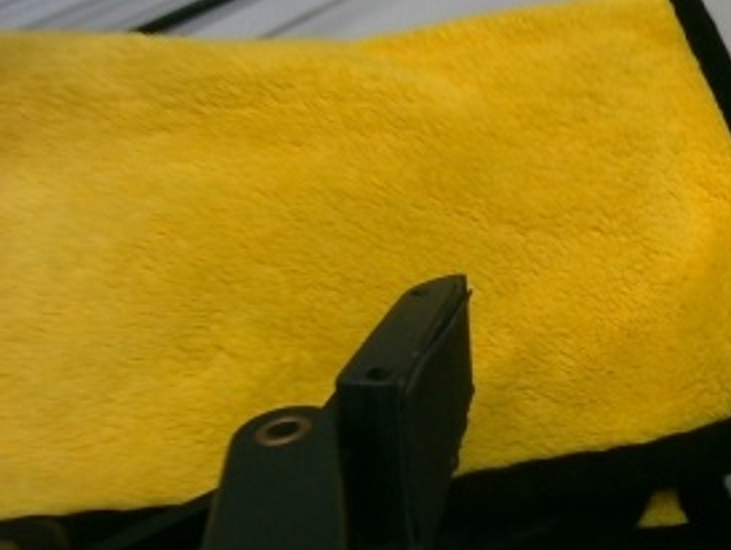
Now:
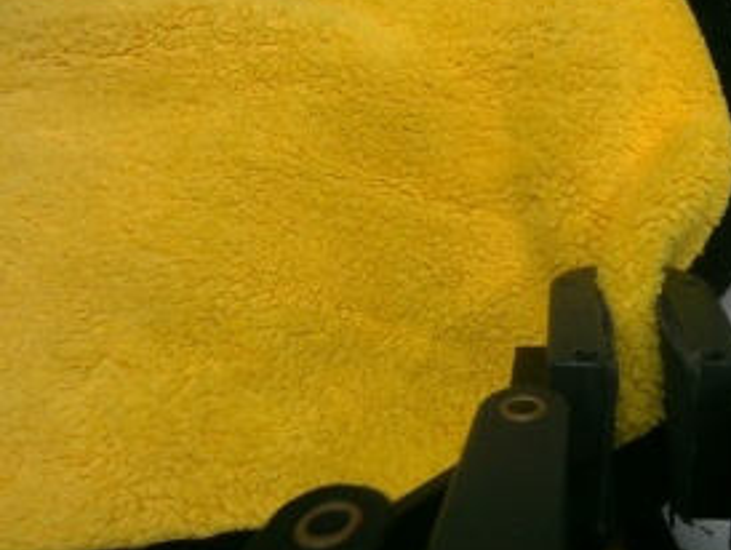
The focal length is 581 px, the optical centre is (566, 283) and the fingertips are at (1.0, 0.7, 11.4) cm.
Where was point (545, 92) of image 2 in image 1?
[600, 153]
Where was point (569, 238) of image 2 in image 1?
[626, 264]
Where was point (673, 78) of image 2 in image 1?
[700, 143]
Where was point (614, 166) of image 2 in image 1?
[660, 210]
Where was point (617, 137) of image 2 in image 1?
[661, 187]
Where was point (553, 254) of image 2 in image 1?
[605, 270]
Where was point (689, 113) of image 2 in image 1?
[718, 172]
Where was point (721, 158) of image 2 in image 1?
out of view
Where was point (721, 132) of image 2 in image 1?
out of view
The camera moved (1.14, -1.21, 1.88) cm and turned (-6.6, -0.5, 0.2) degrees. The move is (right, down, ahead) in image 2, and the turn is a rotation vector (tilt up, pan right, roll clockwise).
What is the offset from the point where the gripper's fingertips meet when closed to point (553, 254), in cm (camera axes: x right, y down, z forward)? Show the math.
In image 1: (605, 270)
Lens distortion: small
With the camera's turn undone = (605, 270) rotated by (6.6, 0.5, -0.2) degrees = (610, 202)
Parallax in x = 610 - 553 = 57 px
Pixels from centre = 610 - 566 = 44 px
Depth = (focal length * move right - pixels from centre * move ahead) / parallax = (581 * 1.14 - 44 * 1.88) / 57 = (662.34 - 82.72) / 57 = 579.62 / 57 = 10.2 cm
Right of the camera = (x - centre x) * depth / focal length = (553 - 566) * 10.2 / 581 = -0.2 cm
Down from the camera = (y - centre y) * depth / focal length = (254 - 283) * 10.2 / 581 = -0.5 cm
From the fingertips = (right, down, depth) - fingertips = (-0.2, -0.5, 10.2) - (1.0, 0.7, 11.4) = (-1.2, -1.2, -1.2) cm
Between the fingers? maybe
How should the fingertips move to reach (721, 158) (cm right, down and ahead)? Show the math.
In image 1: out of view, so can't triangulate
Depth: about 10.5 cm
Right of the camera = (x - centre x) * depth / focal length = (721 - 566) * 10.5 / 581 = 2.8 cm
Down from the camera = (y - centre y) * depth / focal length = (158 - 283) * 10.5 / 581 = -2.3 cm
From the fingertips = (right, down, depth) - fingertips = (2.8, -2.3, 10.5) - (1.0, 0.7, 11.4) = (1.8, -3.0, -0.9) cm
Between the fingers? no
